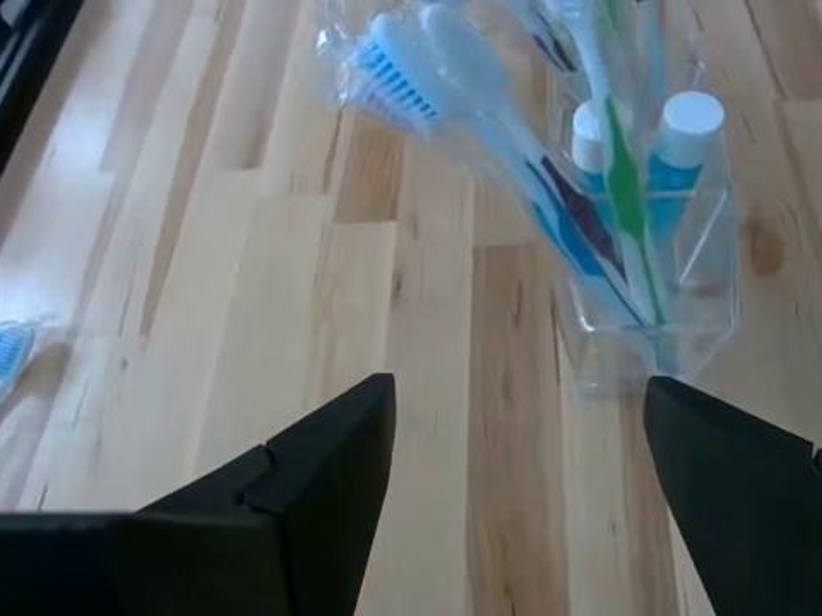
The gripper needs to line up with the cup at (646, 308); what side-to-side move does that take, in cm? Answer: right 5.7 cm
Project the fingertip-to-cup at (646, 308) vector onto the approach axis: how long is it, in cm? Answer: about 11.3 cm
